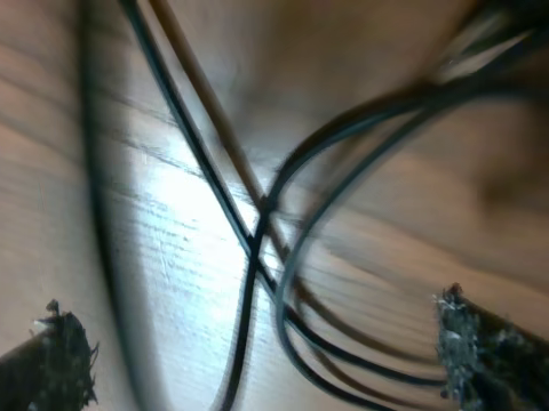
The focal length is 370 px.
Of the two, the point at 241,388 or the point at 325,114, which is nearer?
the point at 325,114

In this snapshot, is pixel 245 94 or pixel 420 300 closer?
pixel 245 94

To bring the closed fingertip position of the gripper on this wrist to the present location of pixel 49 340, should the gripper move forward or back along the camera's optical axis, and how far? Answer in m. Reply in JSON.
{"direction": "back", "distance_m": 0.017}

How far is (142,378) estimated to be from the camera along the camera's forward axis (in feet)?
0.61

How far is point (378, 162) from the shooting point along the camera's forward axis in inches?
4.21

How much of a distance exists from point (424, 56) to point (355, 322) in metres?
0.10

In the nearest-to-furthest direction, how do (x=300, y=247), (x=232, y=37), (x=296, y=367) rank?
1. (x=232, y=37)
2. (x=300, y=247)
3. (x=296, y=367)

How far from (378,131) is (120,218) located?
0.09m

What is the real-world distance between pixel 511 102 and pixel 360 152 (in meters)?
0.04

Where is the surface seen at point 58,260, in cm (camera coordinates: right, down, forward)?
(-9.1, 2.3, 15.1)

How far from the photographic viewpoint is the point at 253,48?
96mm

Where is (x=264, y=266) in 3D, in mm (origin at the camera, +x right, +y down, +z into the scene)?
(-4, 22, 134)

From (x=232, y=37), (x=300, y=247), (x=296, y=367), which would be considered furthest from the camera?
(x=296, y=367)

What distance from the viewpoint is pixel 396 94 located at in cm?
9.6

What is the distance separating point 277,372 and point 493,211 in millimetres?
110

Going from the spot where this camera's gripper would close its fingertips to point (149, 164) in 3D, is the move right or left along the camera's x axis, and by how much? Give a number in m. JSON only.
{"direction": "left", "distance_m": 0.035}

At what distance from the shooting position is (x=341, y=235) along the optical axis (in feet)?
0.40

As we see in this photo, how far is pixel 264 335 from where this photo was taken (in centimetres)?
15.3

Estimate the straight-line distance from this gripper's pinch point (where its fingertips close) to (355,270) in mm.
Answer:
49

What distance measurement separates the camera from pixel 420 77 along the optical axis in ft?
0.31

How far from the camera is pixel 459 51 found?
9.0 centimetres

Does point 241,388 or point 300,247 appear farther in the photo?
point 241,388

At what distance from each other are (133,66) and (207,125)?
0.03 meters

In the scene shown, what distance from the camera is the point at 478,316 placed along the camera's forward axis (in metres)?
0.08

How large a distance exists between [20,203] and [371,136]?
0.428ft

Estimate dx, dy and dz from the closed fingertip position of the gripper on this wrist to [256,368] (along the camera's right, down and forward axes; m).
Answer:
(-0.003, 0.038, 0.071)

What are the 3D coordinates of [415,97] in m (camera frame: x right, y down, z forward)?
(0.036, -0.027, 0.096)
